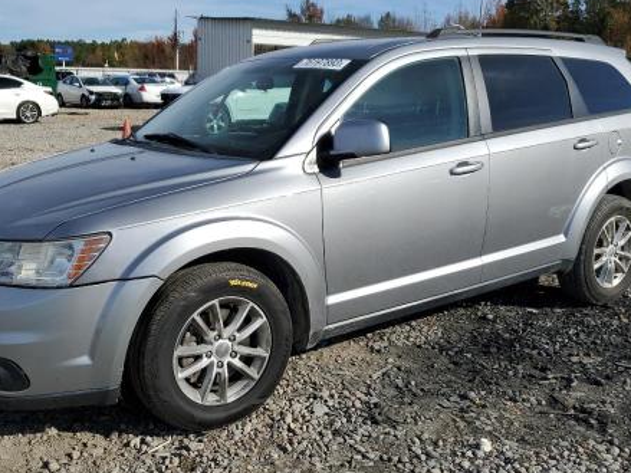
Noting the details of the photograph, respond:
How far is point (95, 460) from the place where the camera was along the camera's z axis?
315cm

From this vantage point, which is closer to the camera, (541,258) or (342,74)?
(342,74)

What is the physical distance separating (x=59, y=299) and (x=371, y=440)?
1.53 metres

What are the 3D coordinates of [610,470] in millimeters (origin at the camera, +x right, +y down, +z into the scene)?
(1246, 993, 3168)

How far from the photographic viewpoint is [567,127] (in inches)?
189

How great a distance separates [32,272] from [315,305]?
4.47ft

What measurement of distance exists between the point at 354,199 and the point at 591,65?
2.46m

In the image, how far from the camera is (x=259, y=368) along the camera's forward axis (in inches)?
136

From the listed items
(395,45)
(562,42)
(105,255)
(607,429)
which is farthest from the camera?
(562,42)

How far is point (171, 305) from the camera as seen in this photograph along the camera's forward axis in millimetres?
3115

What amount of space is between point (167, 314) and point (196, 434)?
65 centimetres

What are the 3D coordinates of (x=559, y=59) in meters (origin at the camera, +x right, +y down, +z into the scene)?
(1.62, -1.17, 5.02)

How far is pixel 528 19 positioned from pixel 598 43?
6521 centimetres

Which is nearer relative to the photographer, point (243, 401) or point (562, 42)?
point (243, 401)

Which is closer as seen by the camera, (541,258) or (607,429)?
(607,429)

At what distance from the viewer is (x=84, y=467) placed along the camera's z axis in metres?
3.10

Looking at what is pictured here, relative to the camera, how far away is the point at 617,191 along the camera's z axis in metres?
5.32

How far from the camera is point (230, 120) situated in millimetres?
4171

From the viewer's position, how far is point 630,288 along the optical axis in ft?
18.9

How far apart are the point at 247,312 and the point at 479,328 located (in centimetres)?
197

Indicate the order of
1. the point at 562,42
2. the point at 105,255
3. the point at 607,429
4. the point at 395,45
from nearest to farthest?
the point at 105,255, the point at 607,429, the point at 395,45, the point at 562,42

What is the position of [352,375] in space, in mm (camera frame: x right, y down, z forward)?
(203, 765, 4033)

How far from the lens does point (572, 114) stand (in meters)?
4.90
